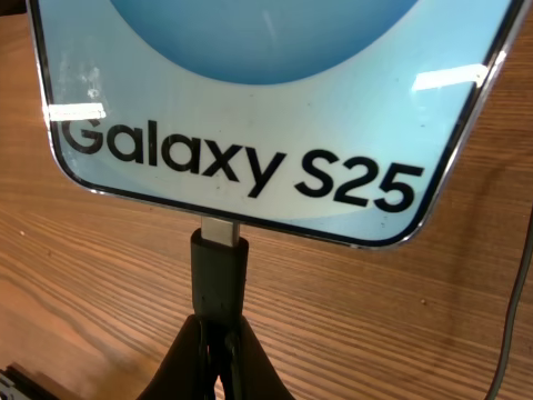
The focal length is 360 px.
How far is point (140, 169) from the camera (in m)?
0.067
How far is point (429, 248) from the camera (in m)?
0.255
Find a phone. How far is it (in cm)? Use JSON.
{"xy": [273, 115], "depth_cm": 5.7}
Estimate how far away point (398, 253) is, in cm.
26.6
